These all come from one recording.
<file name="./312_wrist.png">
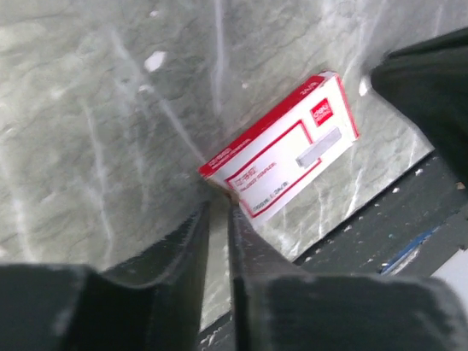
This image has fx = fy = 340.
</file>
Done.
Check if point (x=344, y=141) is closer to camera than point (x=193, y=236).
No.
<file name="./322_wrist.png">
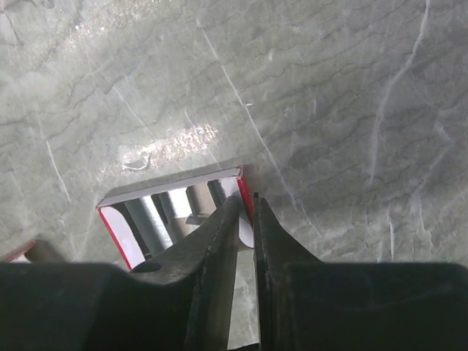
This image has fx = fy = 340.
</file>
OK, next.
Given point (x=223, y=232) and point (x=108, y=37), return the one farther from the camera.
point (x=108, y=37)
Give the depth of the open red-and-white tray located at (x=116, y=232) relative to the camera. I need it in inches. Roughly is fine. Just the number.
6
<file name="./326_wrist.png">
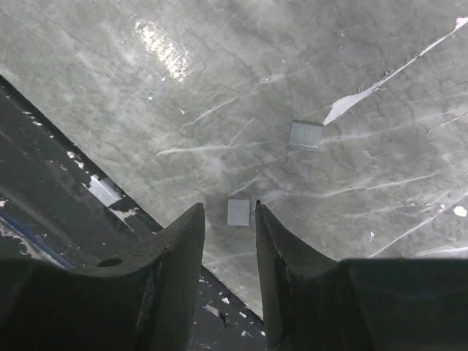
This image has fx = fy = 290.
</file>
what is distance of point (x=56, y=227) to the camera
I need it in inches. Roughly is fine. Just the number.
7
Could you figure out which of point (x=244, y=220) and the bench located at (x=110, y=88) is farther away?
point (x=244, y=220)
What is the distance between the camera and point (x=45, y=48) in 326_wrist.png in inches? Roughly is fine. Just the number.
5
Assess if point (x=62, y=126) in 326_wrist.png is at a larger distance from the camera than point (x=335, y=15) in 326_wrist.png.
Yes.
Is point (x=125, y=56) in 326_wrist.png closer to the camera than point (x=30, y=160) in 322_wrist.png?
Yes.
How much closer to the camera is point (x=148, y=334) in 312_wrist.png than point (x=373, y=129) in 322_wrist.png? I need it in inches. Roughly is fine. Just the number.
3
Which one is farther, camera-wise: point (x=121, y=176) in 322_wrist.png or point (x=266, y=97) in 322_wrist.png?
point (x=121, y=176) in 322_wrist.png
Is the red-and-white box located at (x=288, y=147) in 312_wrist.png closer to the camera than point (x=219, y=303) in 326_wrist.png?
Yes.
